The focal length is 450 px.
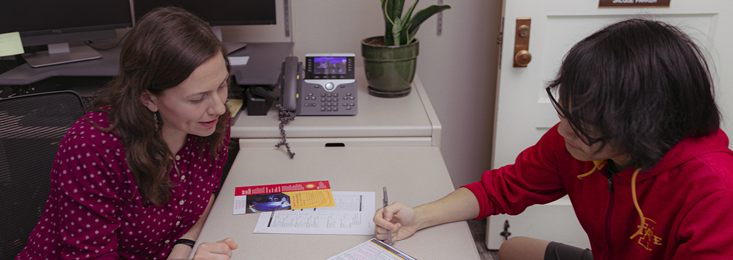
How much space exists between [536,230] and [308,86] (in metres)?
1.15

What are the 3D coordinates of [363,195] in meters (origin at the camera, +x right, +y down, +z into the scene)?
(-0.01, 0.15, 1.06)

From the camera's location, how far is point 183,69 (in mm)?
870

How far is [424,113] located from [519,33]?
0.47 metres

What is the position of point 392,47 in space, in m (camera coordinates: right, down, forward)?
(0.09, -0.27, 1.50)

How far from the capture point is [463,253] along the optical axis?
86cm

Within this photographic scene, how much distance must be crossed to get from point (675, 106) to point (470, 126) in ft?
4.87

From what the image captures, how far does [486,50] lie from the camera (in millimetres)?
2002

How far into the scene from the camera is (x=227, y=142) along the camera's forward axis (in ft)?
3.95

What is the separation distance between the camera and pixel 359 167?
121cm

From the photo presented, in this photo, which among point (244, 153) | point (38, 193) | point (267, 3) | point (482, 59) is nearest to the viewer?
point (38, 193)

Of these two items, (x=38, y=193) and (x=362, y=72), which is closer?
(x=38, y=193)

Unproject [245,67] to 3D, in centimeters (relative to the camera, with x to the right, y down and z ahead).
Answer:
(-41, -22, 155)

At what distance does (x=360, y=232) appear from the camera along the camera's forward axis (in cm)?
93

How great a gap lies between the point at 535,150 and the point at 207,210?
84cm

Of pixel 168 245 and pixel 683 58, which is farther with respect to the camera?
pixel 168 245

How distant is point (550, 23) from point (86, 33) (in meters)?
1.61

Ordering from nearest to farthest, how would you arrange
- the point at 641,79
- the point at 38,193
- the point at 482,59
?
1. the point at 641,79
2. the point at 38,193
3. the point at 482,59

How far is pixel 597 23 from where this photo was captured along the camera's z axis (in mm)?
1591

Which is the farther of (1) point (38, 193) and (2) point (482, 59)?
(2) point (482, 59)

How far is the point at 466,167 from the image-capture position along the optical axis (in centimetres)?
225

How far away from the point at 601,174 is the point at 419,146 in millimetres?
575

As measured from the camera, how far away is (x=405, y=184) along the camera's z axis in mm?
1115
